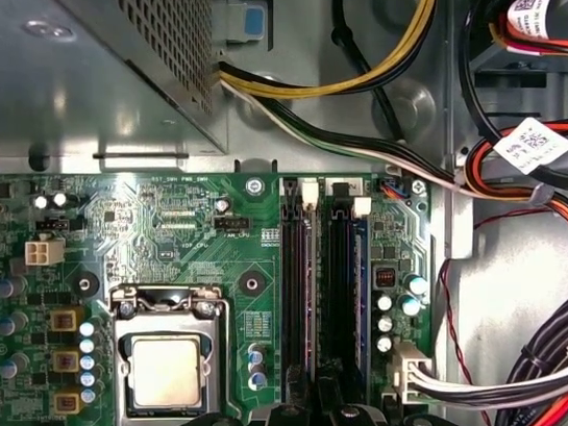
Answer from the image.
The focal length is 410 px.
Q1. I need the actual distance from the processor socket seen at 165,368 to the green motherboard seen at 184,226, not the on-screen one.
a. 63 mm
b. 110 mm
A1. a

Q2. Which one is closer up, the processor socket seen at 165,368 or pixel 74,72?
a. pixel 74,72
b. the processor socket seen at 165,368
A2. a

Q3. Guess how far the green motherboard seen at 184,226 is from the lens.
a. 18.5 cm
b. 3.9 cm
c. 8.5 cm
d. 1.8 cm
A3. a

